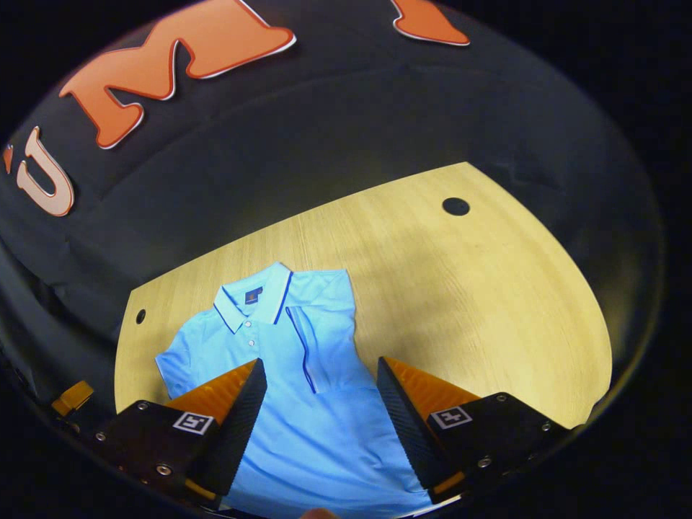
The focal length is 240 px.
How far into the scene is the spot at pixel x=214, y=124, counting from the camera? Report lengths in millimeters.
245 mm

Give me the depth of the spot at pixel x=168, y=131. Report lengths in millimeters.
217 mm

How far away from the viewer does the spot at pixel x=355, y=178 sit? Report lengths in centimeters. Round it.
44 cm

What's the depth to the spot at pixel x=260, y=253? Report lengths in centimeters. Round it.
44 cm

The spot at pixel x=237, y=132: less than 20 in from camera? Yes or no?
Yes

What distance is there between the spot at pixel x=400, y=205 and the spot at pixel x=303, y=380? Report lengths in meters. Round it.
0.38 m

